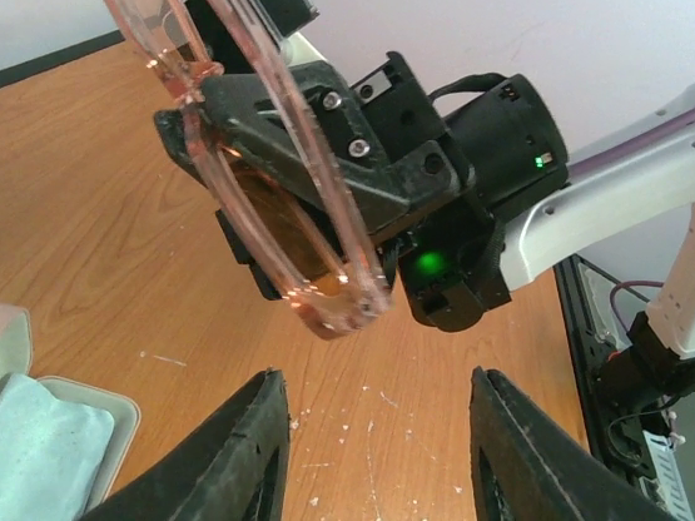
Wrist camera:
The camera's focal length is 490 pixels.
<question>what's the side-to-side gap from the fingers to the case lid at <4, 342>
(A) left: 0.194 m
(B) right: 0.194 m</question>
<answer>(A) left: 0.194 m</answer>
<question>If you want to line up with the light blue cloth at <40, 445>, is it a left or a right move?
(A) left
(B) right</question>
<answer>(A) left</answer>
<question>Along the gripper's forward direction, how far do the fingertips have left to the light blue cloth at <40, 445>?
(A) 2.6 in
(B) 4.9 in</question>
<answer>(B) 4.9 in</answer>
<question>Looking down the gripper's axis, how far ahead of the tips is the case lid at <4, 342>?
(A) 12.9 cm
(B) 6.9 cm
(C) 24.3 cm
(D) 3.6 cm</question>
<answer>(A) 12.9 cm</answer>
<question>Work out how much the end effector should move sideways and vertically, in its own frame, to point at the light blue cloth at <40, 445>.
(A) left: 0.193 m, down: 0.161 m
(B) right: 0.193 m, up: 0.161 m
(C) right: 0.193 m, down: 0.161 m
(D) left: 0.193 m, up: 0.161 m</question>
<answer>(A) left: 0.193 m, down: 0.161 m</answer>
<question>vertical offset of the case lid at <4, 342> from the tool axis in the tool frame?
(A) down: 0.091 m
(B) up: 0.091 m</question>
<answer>(A) down: 0.091 m</answer>
